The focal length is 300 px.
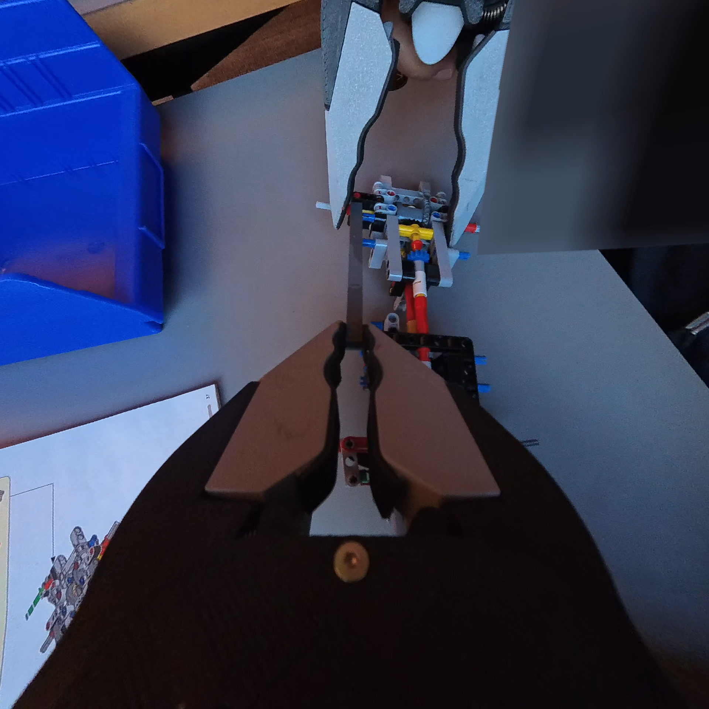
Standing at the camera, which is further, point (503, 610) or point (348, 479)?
point (348, 479)

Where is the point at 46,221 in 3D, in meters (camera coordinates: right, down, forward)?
(-0.275, -0.118, 0.265)

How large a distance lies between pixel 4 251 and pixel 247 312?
229 mm

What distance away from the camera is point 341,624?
0.043 m

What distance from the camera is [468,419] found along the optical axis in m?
0.082

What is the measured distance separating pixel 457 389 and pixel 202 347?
0.653 ft

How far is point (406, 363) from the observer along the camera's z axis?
0.342 feet

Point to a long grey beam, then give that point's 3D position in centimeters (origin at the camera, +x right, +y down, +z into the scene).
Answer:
(355, 276), at (0.1, -4.3, 16.2)

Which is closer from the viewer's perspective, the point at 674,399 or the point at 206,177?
the point at 674,399

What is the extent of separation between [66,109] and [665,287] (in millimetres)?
483

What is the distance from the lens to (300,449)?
0.073 metres

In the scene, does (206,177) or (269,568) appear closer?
(269,568)

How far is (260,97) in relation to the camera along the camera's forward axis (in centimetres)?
29.9

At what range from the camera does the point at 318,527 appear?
18.7cm

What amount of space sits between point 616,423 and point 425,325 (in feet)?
0.479

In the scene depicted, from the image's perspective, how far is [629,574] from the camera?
17.1 cm

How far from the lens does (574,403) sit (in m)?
0.200

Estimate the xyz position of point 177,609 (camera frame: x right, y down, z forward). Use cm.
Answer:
(-2.6, 3.8, 4.5)
